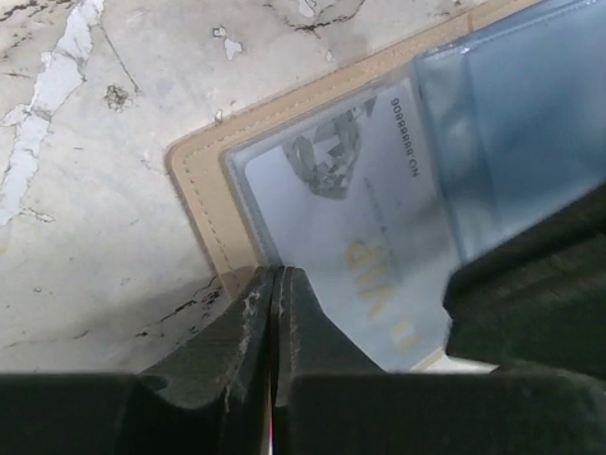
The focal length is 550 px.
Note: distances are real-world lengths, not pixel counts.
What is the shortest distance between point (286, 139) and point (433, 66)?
0.049m

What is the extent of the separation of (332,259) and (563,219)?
66 mm

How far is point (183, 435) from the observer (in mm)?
45

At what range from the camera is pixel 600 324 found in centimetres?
10.9

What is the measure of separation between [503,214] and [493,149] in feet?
0.070

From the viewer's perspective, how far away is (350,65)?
15.2cm

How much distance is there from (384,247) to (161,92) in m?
0.079

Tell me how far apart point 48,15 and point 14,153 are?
0.030 m

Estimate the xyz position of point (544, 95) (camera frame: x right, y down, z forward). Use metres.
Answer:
(0.074, -0.040, 0.166)

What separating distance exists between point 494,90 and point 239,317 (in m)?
0.104

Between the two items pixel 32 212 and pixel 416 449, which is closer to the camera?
pixel 416 449

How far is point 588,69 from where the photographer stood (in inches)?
6.64

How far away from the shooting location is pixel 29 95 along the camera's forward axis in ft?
0.382

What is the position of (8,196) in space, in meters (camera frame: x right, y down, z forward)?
(-0.064, -0.007, 0.119)

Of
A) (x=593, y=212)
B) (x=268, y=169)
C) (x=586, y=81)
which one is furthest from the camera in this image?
(x=586, y=81)

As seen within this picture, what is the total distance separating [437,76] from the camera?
0.517ft

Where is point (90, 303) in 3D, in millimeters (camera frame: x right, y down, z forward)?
(-52, 18, 134)

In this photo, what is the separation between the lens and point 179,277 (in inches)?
5.67

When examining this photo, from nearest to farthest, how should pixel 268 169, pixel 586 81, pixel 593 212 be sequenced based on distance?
pixel 593 212 < pixel 268 169 < pixel 586 81

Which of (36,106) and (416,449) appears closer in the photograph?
(416,449)

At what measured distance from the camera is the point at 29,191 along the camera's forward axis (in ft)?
0.398

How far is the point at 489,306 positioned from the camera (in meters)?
0.115

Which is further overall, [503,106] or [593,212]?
[503,106]
